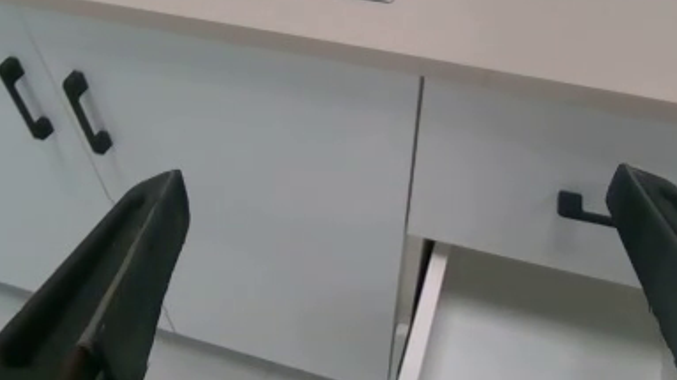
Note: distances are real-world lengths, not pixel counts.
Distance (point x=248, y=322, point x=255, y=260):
175 mm.
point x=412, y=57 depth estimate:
427 mm.
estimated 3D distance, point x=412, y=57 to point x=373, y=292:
339 mm.
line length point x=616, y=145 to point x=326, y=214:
287 mm.
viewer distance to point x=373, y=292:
684 mm.
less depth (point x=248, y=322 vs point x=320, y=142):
Point x=320, y=142.
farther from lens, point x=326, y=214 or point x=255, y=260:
Point x=255, y=260.
